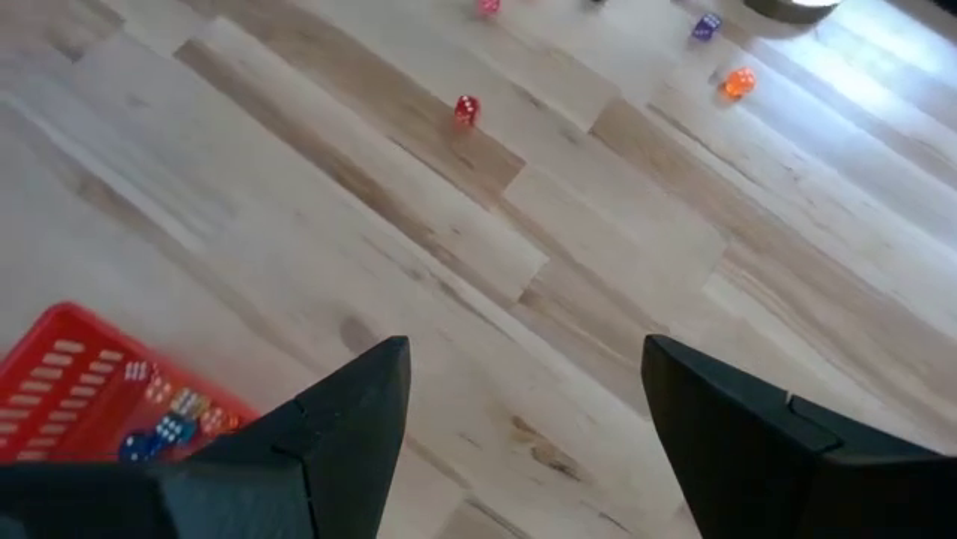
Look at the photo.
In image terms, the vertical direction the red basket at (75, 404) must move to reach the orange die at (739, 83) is up.
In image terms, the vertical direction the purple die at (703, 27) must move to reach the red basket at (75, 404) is down.
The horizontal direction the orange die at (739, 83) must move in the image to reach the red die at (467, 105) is left.
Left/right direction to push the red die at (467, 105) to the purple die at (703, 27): right.
